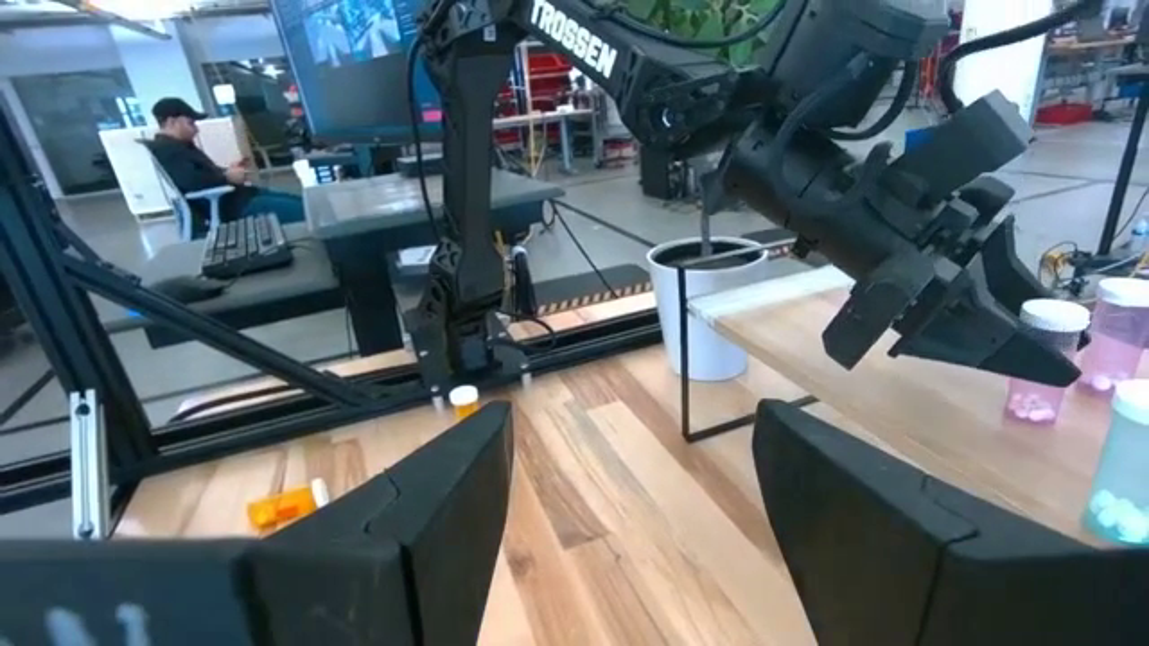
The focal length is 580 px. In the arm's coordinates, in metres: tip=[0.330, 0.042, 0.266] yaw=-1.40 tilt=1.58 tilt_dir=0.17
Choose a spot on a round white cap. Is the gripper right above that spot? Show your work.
Round white cap: pixel (1051, 314)
Spot straight below the gripper: below the picture
Offset right in the picture ≈ 0.220 m
Offset up in the picture ≈ 0.182 m
Picture right, in the arm's axes = (cos(yaw), sin(yaw)) = (cos(-1.40), sin(-1.40)) = (0.170, -0.985)
Picture up, in the arm's axes = (-sin(yaw), cos(yaw)) = (0.985, 0.170)
Move = offset right × picture right + offset up × picture up = 0.220 × (0.170, -0.985) + 0.182 × (0.985, 0.170) = (0.217, -0.186) m
New position = tip + move = (0.330, 0.042) + (0.217, -0.186) = (0.547, -0.144) m
Length of the move = √(0.217² + (-0.186)²) = 0.286 m
Lined up (within 0.02 m)? 0.286 ≥ 0.02, so no
